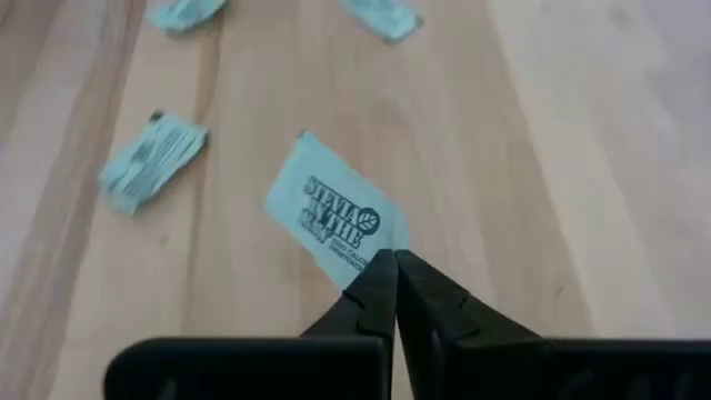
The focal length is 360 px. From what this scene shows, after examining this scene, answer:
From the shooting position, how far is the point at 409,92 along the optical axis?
0.221m

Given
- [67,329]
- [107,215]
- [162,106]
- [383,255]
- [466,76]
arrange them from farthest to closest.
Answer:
[466,76], [162,106], [107,215], [67,329], [383,255]

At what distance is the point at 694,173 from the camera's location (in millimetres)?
224

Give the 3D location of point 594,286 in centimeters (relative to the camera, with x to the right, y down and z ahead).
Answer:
(12.2, 4.3, 18.3)

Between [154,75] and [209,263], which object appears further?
[154,75]

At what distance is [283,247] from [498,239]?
0.358 ft

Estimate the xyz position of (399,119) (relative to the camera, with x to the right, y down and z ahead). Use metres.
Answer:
(0.025, -0.048, 0.211)

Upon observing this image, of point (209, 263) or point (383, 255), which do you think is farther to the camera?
point (209, 263)

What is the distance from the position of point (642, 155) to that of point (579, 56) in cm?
8.5

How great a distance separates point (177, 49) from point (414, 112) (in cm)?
14.5

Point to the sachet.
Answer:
(364, 258)

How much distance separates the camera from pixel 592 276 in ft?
0.607

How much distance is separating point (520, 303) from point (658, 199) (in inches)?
4.67

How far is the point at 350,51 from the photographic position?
228 mm

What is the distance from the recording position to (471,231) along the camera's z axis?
0.187 metres

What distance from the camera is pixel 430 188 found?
0.194 metres

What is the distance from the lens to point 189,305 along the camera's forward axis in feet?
0.504

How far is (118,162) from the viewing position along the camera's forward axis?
17.3 cm
